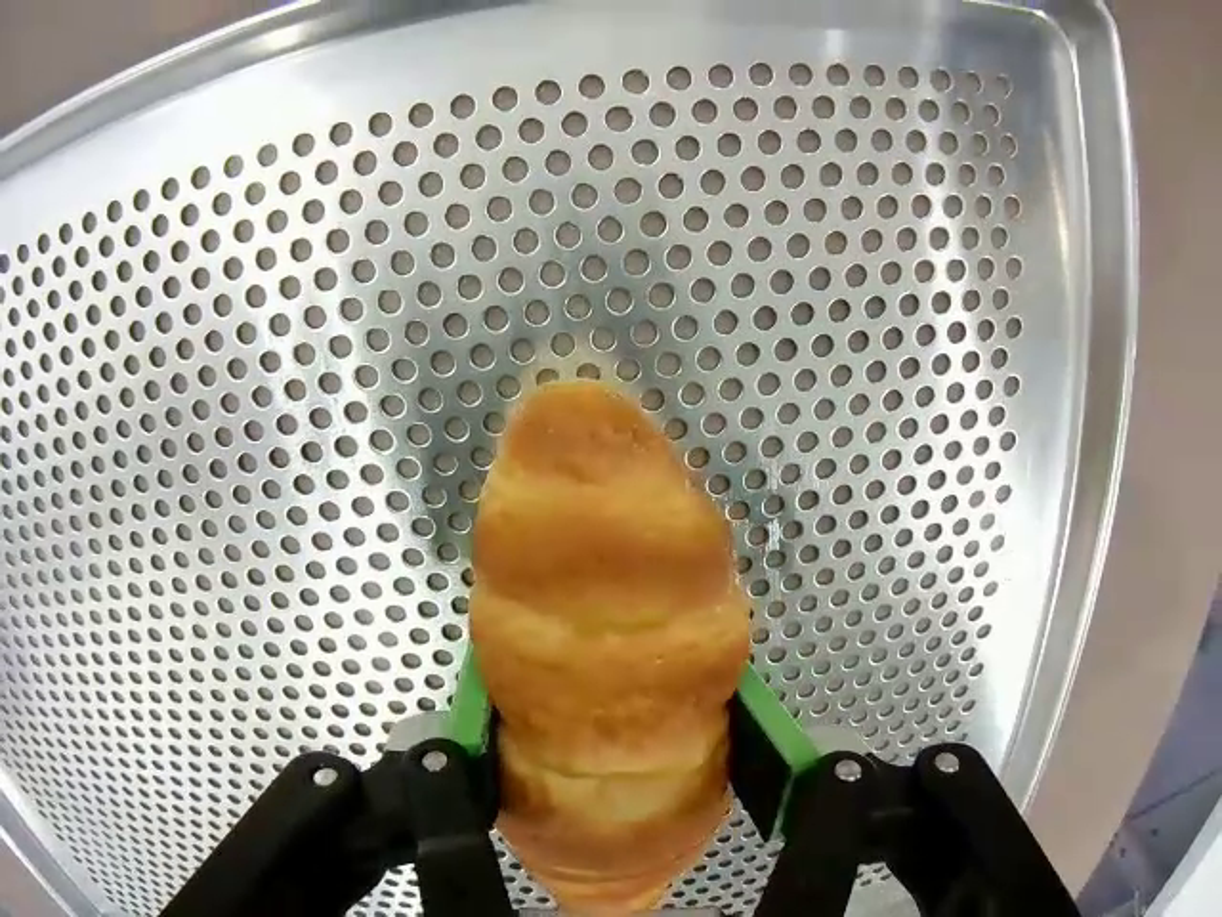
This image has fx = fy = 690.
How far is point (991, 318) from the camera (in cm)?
13.7
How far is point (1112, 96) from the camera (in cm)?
10.9
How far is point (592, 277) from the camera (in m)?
0.13
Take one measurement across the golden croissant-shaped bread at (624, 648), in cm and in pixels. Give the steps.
True span ≈ 4.6 cm
Opposite edges: (476, 648), (747, 648)
Span in pixels = 747 − 476 = 271 px
